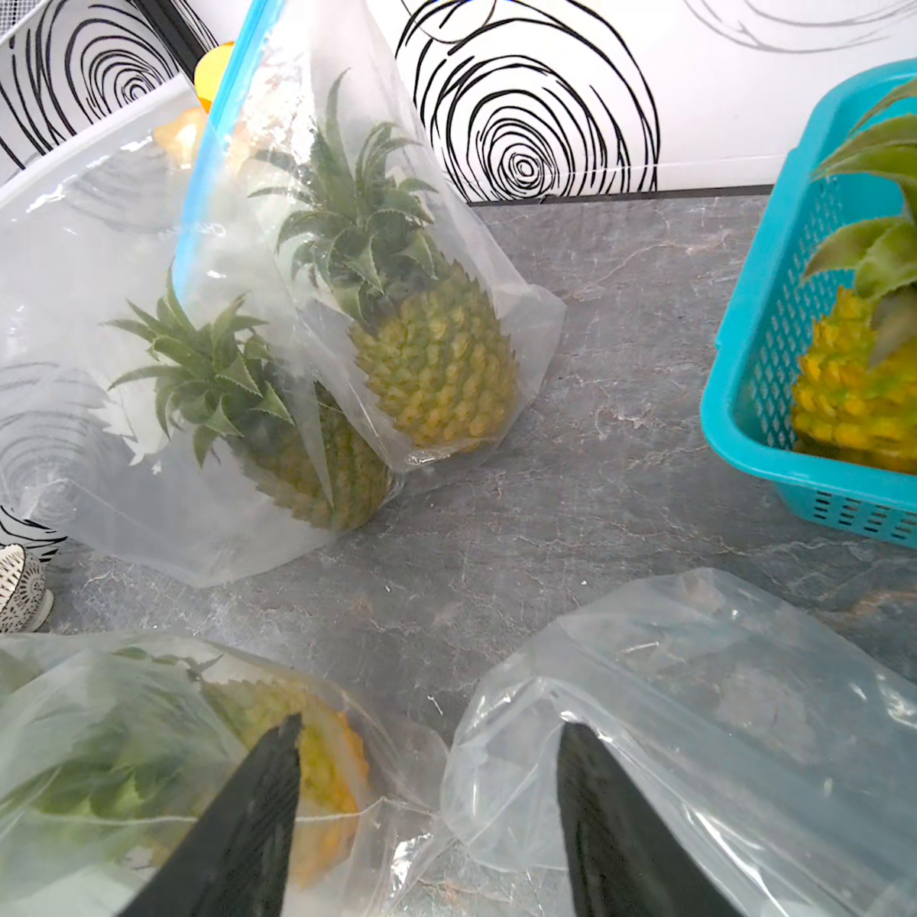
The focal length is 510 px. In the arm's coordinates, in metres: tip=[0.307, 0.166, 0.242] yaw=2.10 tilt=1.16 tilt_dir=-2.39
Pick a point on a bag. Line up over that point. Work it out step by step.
Bag: at (841, 800)
Spot straight below the gripper: (636, 826)
Offset right in the image ≈ 0.091 m
Offset up in the image ≈ 0.009 m
Image right, in the arm's axes = (cos(yaw), sin(yaw)) = (cos(2.10), sin(2.10)) = (-0.505, 0.863)
Image up, in the arm's axes = (-sin(yaw), cos(yaw)) = (-0.863, -0.505)
Move = offset right × image right + offset up × image up = 0.091 × (-0.505, 0.863) + 0.009 × (-0.863, -0.505) = (-0.054, 0.074) m
New position = tip + move = (0.307, 0.166) + (-0.054, 0.074) = (0.253, 0.240) m
Distance to move = √((-0.054)² + 0.074²) = 0.092 m
Lined up already (within 0.02 m)? 0.092 ≥ 0.02, so no
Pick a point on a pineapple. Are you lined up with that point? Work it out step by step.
Pineapple: at (434, 348)
Spot straight below the gripper: (636, 826)
Offset right in the image ≈ -0.056 m
Offset up in the image ≈ 0.240 m
Image right, in the arm's axes = (cos(yaw), sin(yaw)) = (cos(2.10), sin(2.10)) = (-0.505, 0.863)
Image up, in the arm's axes = (-sin(yaw), cos(yaw)) = (-0.863, -0.505)
Move = offset right × image right + offset up × image up = -0.056 × (-0.505, 0.863) + 0.240 × (-0.863, -0.505) = (-0.179, -0.170) m
New position = tip + move = (0.307, 0.166) + (-0.179, -0.170) = (0.128, -0.004) m
Distance to move = √((-0.179)² + (-0.170)²) = 0.247 m
Lined up (within 0.02 m)? 0.247 ≥ 0.02, so no
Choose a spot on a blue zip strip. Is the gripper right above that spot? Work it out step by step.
Blue zip strip: at (209, 170)
Spot straight below the gripper: (636, 826)
Offset right in the image ≈ -0.116 m
Offset up in the image ≈ 0.254 m
Image right, in the arm's axes = (cos(yaw), sin(yaw)) = (cos(2.10), sin(2.10)) = (-0.505, 0.863)
Image up, in the arm's axes = (-sin(yaw), cos(yaw)) = (-0.863, -0.505)
Move = offset right × image right + offset up × image up = -0.116 × (-0.505, 0.863) + 0.254 × (-0.863, -0.505) = (-0.161, -0.228) m
New position = tip + move = (0.307, 0.166) + (-0.161, -0.228) = (0.146, -0.062) m
Distance to move = √((-0.161)² + (-0.228)²) = 0.279 m
Lined up (within 0.02 m)? 0.279 ≥ 0.02, so no
